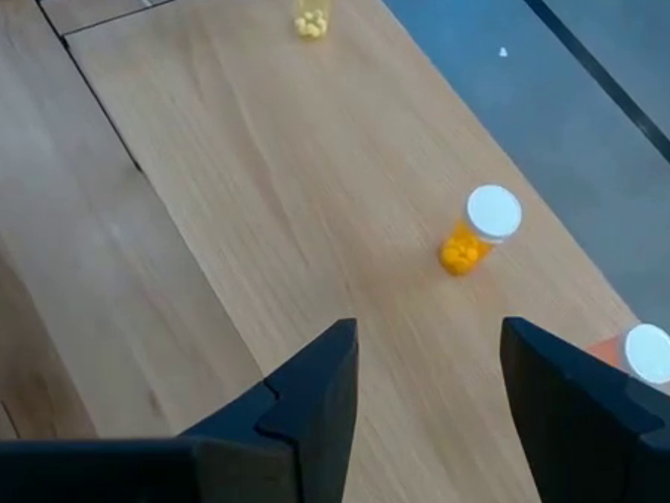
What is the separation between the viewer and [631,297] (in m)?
1.353

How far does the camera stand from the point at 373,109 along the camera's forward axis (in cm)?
31.0

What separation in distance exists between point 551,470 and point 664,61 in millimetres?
2188

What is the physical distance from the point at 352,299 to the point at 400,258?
0.121ft

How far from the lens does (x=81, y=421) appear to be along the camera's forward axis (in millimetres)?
367

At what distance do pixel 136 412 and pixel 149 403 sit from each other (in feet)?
0.035

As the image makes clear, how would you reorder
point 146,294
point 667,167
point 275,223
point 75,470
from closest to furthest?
point 75,470 → point 275,223 → point 146,294 → point 667,167

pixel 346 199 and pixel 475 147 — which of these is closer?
pixel 346 199

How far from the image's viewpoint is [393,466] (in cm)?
23.2

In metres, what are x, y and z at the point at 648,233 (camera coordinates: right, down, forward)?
(1.001, -0.058, 1.435)

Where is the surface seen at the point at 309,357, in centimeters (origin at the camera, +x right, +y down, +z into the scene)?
(-0.4, 1.8, 8.4)

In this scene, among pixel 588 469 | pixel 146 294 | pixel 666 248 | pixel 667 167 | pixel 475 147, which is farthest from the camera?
pixel 667 167

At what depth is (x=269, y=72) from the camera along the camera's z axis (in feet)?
1.024

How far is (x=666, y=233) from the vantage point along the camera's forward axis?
144.0 cm

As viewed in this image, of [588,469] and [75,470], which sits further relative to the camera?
[588,469]

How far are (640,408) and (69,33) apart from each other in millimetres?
355

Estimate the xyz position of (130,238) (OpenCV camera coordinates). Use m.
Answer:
(-0.167, -0.011, 0.421)

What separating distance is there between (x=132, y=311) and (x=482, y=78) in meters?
1.524

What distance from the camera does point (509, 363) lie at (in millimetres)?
96

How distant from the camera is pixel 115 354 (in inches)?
15.20

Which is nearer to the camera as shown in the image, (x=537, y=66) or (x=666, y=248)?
(x=666, y=248)

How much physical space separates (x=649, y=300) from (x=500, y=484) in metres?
1.417

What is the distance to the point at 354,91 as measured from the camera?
1.028ft
